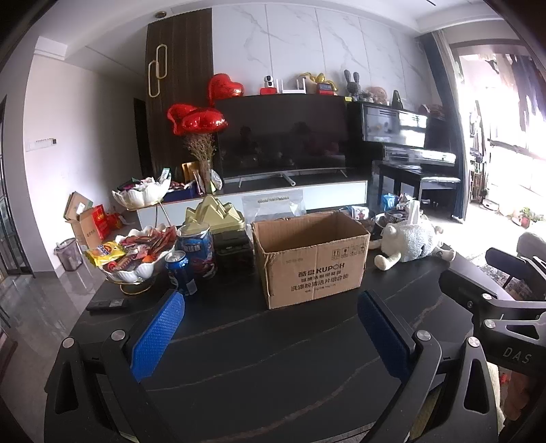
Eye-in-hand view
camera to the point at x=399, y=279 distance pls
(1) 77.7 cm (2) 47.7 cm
2

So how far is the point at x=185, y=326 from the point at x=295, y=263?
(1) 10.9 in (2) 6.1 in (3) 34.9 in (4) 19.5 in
1

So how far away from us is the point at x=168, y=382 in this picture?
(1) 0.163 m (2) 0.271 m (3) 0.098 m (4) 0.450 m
2

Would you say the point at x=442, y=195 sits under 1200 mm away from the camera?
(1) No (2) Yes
1

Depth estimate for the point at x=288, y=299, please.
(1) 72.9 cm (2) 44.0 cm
2

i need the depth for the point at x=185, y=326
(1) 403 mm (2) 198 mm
1

